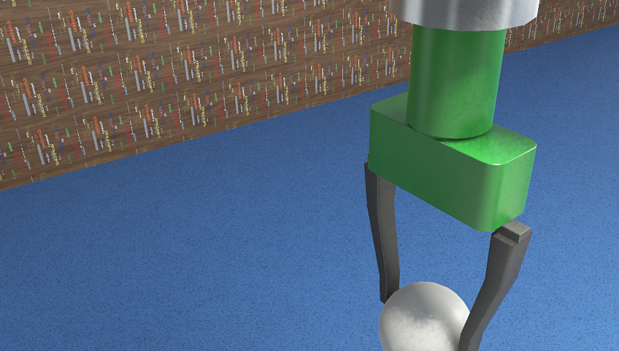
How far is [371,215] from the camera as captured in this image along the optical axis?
0.422 metres

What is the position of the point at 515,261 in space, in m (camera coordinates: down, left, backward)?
(0.048, -0.116, -0.340)

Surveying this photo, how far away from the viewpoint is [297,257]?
2268 mm

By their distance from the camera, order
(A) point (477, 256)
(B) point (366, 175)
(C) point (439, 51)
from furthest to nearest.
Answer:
(A) point (477, 256)
(B) point (366, 175)
(C) point (439, 51)

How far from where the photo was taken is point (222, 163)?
2.901 metres

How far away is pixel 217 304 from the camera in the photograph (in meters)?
2.055

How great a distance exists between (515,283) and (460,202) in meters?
1.926

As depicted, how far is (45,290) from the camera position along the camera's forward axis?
213.8 centimetres

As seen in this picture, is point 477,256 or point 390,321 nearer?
point 390,321

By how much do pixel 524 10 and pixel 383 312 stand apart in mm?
230

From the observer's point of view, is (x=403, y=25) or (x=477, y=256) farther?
(x=403, y=25)

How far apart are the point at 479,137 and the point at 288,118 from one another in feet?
9.859

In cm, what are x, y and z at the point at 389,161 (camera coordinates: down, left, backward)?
(-0.9, -4.9, -36.7)

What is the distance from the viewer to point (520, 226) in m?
0.332

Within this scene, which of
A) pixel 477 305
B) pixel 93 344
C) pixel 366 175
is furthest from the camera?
pixel 93 344

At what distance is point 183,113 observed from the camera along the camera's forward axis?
3.040 metres

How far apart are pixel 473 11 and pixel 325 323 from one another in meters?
1.779

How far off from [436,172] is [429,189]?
0.042 feet

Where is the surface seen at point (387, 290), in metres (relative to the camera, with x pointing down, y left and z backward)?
(0.084, -0.057, -0.441)

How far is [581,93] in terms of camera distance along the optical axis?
3.519 meters

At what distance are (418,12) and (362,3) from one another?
3.161m

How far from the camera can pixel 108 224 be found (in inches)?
97.80

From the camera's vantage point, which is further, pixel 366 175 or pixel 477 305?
pixel 366 175
